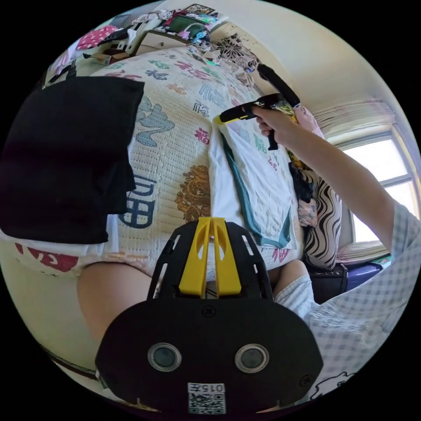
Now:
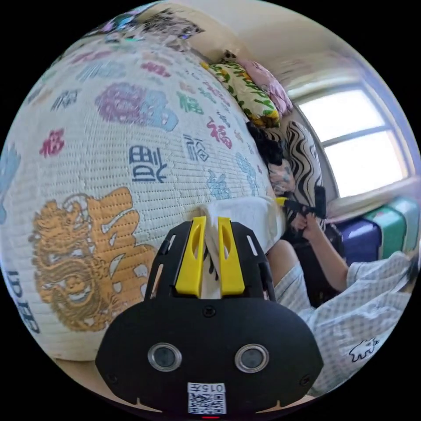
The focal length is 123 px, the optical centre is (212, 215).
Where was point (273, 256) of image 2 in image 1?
[289, 268]
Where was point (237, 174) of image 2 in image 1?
[279, 198]
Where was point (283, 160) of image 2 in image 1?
[312, 199]
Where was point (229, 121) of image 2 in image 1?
[278, 160]
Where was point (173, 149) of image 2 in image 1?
[254, 172]
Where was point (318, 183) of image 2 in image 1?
[336, 224]
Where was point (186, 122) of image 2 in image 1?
[259, 157]
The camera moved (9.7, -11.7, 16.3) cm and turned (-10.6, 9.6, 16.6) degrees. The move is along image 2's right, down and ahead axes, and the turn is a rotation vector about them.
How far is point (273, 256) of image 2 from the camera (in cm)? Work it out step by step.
In image 1: (289, 268)
Lens distortion: too large to triangulate
Depth ~ 46.3 cm
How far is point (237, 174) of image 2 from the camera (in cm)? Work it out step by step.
In image 1: (279, 198)
Lens distortion: too large to triangulate
Depth ~ 36.4 cm
